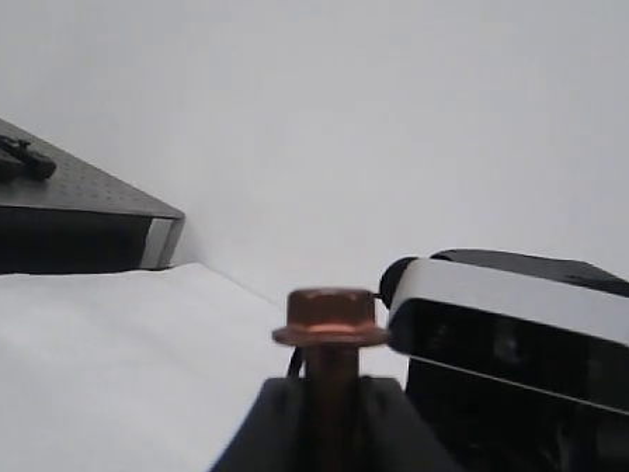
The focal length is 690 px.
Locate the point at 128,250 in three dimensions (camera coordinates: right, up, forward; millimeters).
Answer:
(-219, -17, 820)

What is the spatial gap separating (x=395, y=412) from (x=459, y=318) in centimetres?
9.1

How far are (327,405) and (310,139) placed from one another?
73.4cm

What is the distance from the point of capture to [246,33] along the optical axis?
2.815ft

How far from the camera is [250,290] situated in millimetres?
873

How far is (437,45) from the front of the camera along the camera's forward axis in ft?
2.505

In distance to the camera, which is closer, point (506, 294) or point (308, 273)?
point (506, 294)

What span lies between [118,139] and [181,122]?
0.105 meters

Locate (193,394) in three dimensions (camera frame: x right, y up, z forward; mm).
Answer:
(-95, -124, 544)

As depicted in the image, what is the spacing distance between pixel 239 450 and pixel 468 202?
695 millimetres

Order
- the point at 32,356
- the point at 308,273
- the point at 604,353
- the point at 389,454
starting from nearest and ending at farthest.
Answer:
1. the point at 389,454
2. the point at 604,353
3. the point at 32,356
4. the point at 308,273

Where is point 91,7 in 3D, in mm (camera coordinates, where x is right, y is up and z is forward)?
(-302, 310, 954)

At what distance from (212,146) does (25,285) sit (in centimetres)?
33.6

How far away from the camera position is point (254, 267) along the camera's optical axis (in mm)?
869

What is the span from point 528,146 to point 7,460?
568 millimetres

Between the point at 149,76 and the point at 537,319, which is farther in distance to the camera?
the point at 149,76

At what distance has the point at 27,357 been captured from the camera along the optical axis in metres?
0.499

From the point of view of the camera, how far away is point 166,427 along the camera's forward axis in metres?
0.481

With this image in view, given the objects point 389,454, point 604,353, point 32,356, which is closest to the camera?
point 389,454

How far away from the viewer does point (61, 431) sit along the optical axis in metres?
0.428

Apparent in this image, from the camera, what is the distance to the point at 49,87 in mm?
997

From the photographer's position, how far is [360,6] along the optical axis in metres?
0.797
